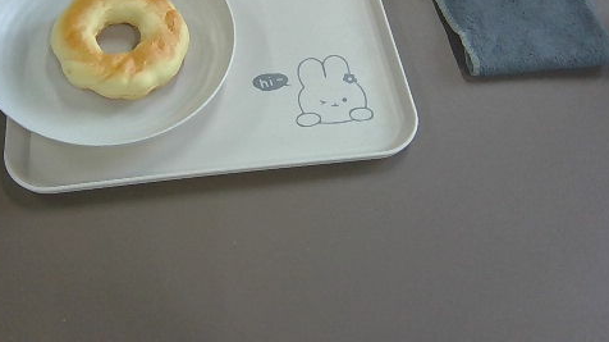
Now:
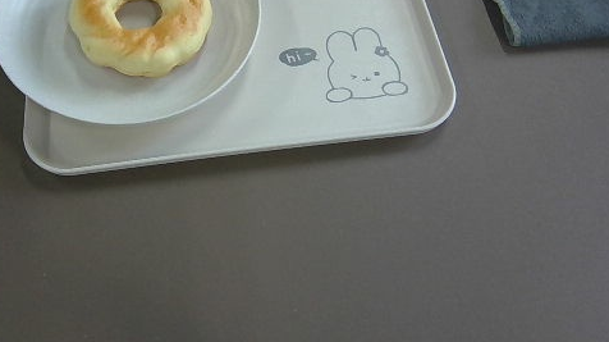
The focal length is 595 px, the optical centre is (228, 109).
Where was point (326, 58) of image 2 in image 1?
[297, 83]
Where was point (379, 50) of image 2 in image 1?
[347, 77]
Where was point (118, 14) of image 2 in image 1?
[98, 38]
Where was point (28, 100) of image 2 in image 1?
[9, 121]
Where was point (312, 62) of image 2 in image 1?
[284, 87]
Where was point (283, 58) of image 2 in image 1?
[256, 83]
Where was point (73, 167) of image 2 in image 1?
[52, 186]
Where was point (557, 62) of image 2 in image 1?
[513, 91]
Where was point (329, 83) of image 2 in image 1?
[299, 108]
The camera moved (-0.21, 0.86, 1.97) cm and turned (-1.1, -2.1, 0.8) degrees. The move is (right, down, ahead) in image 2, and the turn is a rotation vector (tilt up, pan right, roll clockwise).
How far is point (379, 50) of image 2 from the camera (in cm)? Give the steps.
In image 1: (347, 77)
Lens distortion: small
With the camera's turn undone = (347, 77) rotated by (1.1, 2.1, -0.8) degrees = (369, 63)
Shift in y = 63 - 50 = 13 px
Pixels from centre = 63 - 109 = -46 px
Depth = (focal length · move down - pixels from centre · move ahead) / shift = (595 · 0.86 - (-46) · 1.97) / 13 = (511.7 - (-90.62)) / 13 = 602.32 / 13 = 46.3 cm
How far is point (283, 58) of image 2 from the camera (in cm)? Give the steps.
In image 1: (256, 83)
Lens distortion: small
With the camera's turn undone = (256, 83) rotated by (1.1, 2.1, -0.8) degrees = (277, 71)
Shift in y = 71 - 58 = 13 px
Pixels from centre = 71 - 109 = -38 px
Depth = (focal length · move down - pixels from centre · move ahead) / shift = (595 · 0.86 - (-38) · 1.97) / 13 = (511.7 - (-74.86)) / 13 = 586.56 / 13 = 45.1 cm
